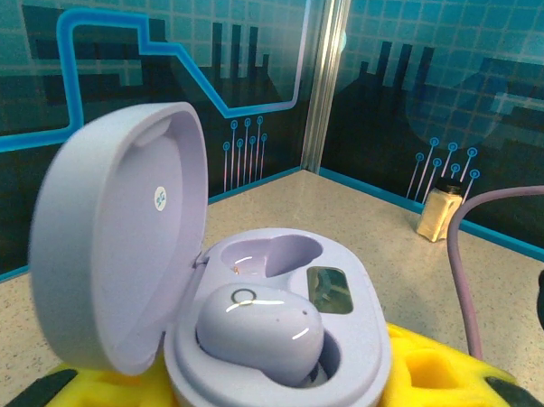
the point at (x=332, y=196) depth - 73.0 cm
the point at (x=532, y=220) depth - 63.9 cm
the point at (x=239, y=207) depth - 64.0 cm
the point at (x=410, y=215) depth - 68.6 cm
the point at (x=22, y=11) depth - 36.9 cm
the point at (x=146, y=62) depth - 49.3 cm
